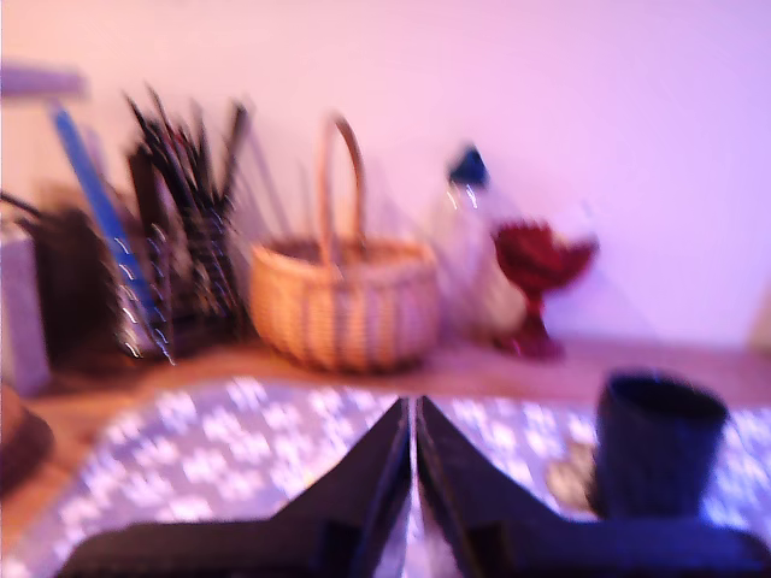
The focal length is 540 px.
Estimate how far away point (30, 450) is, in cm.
42.4
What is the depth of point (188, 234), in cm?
63.0
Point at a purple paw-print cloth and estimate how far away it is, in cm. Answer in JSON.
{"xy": [229, 448], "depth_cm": 46.0}
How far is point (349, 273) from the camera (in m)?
0.56
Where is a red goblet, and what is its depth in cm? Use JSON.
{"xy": [536, 261], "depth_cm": 64.6}
